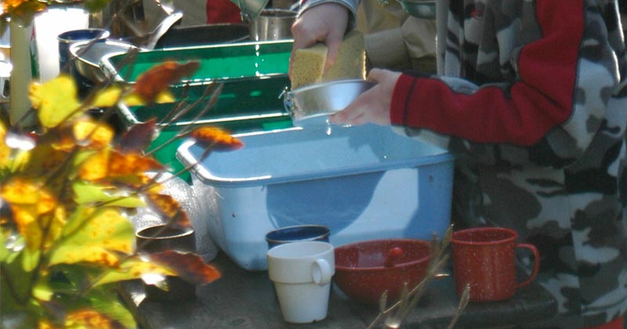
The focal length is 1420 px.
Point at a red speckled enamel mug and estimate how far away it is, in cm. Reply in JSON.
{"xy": [488, 262], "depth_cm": 183.6}
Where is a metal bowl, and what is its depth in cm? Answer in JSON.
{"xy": [322, 100], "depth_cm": 201.6}
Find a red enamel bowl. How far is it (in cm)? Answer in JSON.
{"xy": [375, 270], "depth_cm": 180.5}
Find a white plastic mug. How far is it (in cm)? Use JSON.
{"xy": [302, 279], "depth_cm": 179.1}
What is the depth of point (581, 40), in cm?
184.8
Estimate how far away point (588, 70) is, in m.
1.86
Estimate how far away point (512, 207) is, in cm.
204.7
